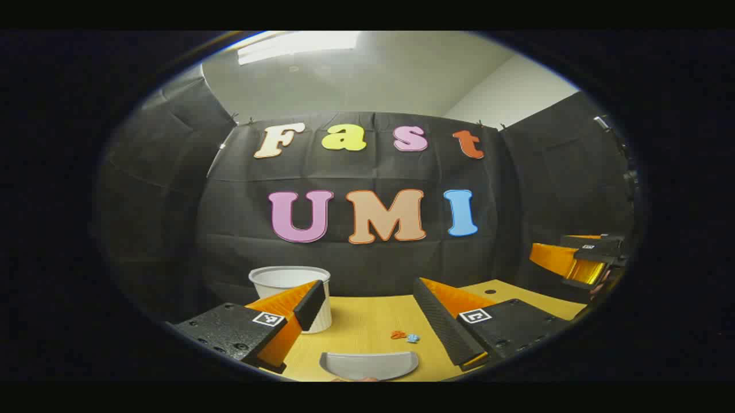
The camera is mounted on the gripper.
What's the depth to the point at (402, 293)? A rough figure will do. roughly 63 cm
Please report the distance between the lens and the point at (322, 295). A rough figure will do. roughly 13 cm
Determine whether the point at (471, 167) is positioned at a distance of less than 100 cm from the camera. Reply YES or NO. YES
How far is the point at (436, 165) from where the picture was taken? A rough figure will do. roughly 68 cm
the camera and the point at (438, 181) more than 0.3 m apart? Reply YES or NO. YES
